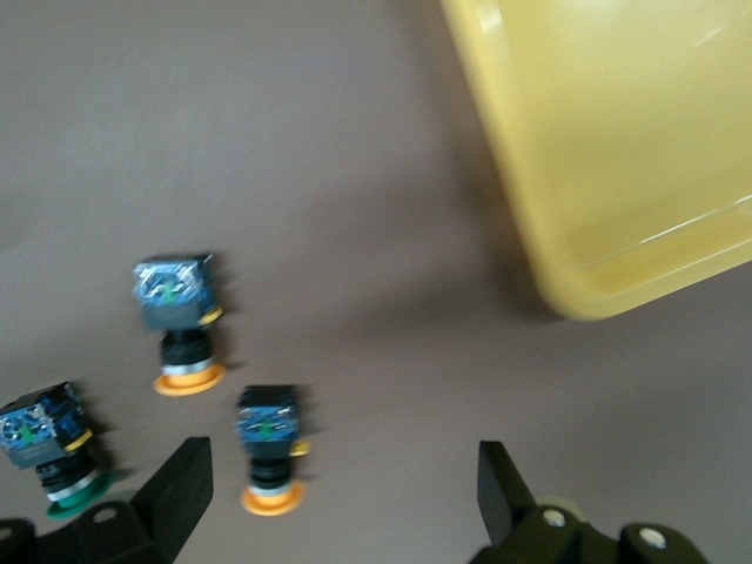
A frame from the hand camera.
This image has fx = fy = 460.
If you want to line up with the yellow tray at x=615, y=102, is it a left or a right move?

Right.

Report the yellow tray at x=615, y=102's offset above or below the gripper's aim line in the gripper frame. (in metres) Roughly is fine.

Up by 0.15 metres.

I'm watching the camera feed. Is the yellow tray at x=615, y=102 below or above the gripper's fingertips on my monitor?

Above.

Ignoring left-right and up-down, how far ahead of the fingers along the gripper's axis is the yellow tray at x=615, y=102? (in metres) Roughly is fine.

0.11 metres.

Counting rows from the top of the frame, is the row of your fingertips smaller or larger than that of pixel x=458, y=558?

Smaller.

